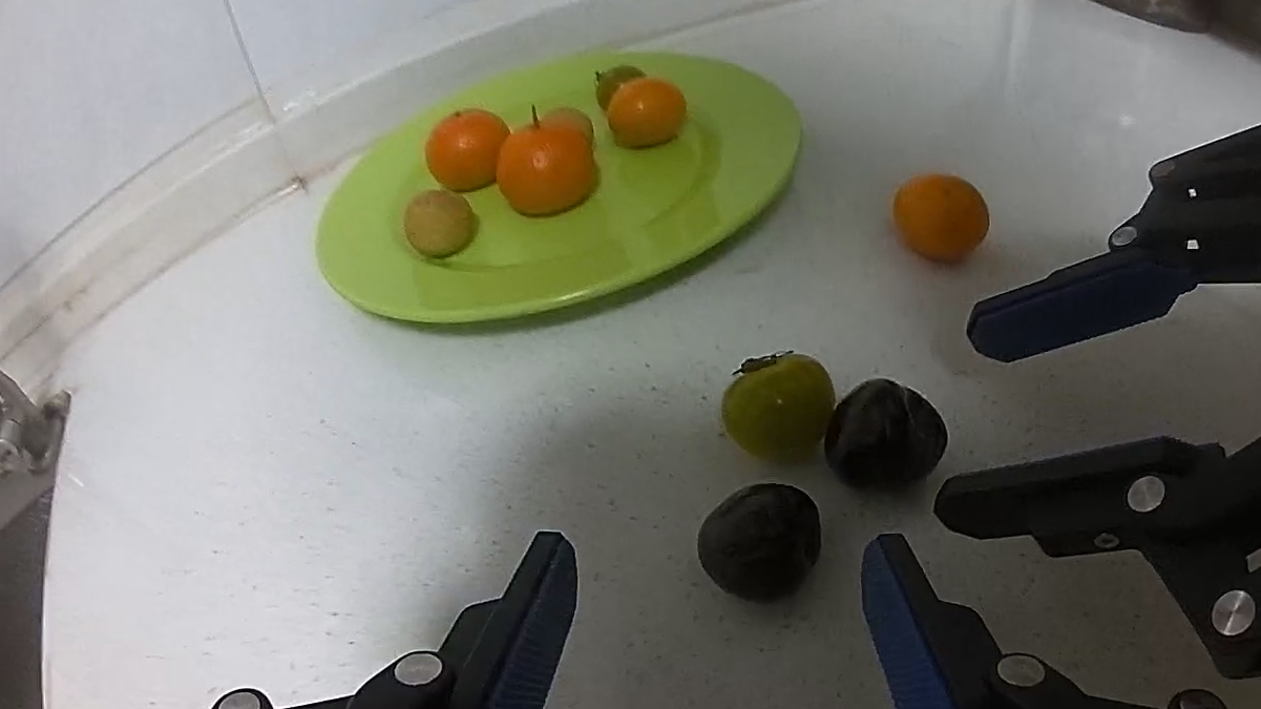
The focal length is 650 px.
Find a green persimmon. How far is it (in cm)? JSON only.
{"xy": [775, 403], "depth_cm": 15.8}
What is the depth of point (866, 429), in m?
0.147
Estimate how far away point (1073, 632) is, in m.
0.131
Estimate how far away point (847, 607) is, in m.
0.144
